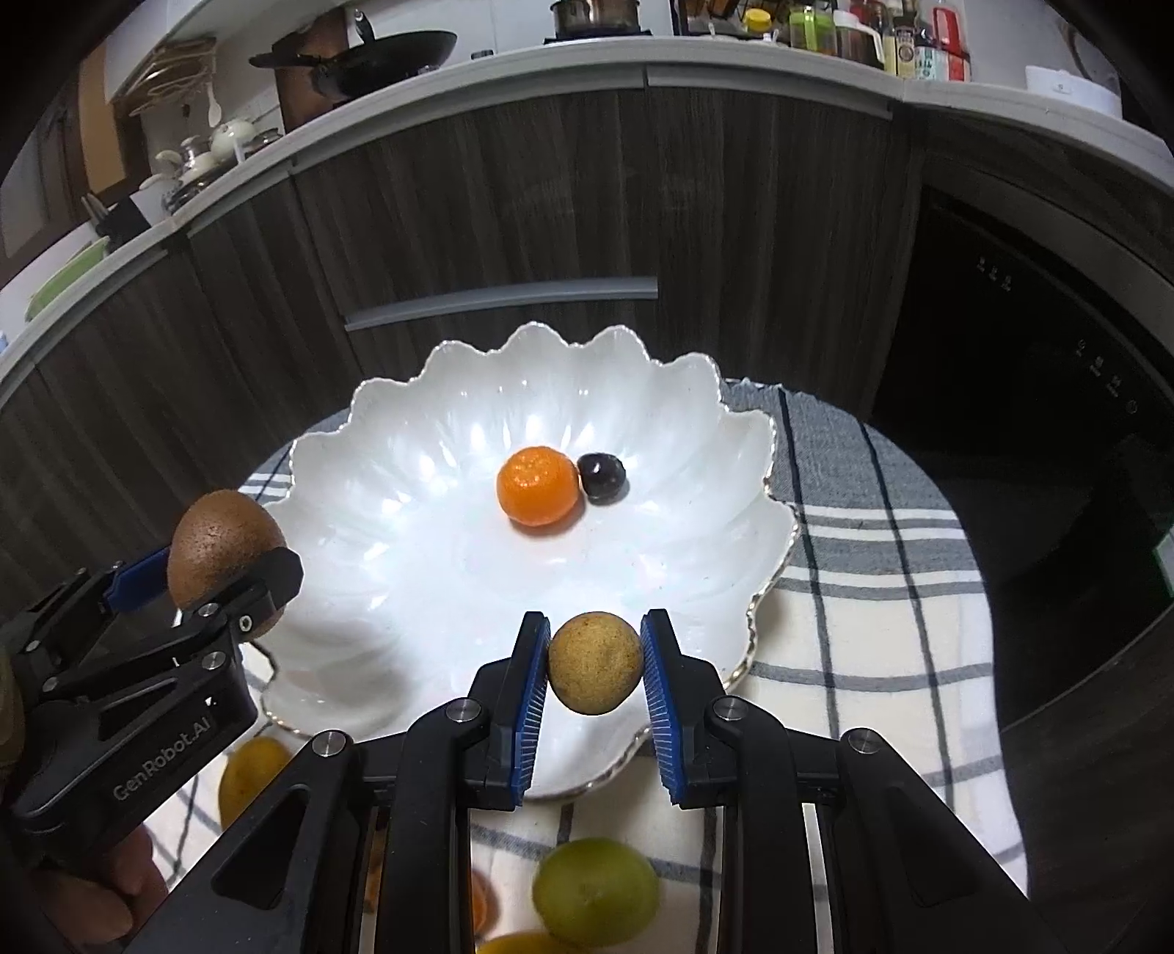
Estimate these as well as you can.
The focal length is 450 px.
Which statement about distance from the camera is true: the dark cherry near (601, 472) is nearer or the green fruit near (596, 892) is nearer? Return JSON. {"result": "the green fruit is nearer"}
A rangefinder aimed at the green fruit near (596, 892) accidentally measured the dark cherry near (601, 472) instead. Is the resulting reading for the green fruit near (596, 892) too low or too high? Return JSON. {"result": "too high"}
